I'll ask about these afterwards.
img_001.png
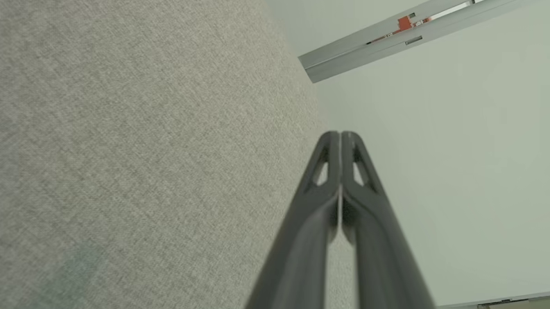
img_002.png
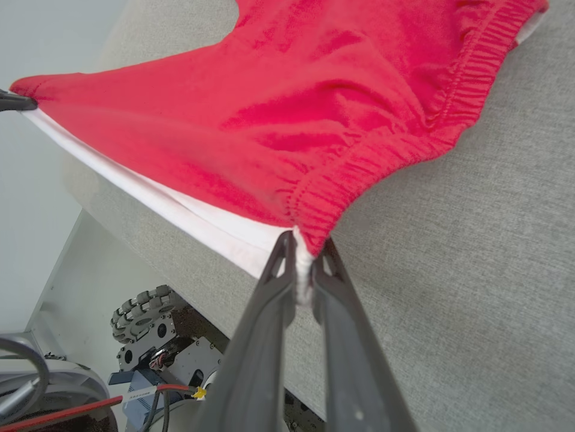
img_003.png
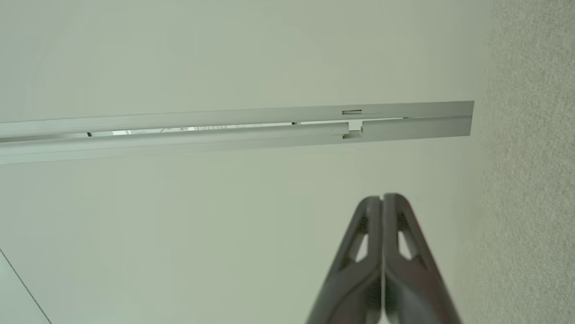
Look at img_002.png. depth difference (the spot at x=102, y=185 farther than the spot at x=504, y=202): 20.9 cm
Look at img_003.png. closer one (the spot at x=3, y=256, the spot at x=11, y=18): the spot at x=11, y=18
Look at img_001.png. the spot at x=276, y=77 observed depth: 32.9 cm
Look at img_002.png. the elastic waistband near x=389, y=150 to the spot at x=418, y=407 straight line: 12.9 cm
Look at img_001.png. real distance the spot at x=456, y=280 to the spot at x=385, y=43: 80.4 cm
